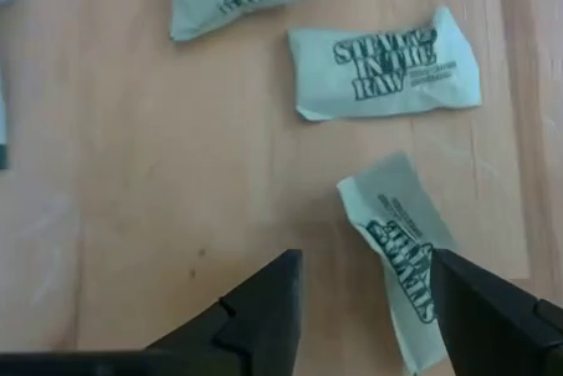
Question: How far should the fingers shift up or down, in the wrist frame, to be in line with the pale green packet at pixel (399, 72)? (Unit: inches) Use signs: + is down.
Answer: -1.9

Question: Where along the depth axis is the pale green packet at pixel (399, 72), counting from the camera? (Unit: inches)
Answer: 4.9

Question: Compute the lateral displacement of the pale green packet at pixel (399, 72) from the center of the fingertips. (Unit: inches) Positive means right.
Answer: 0.3

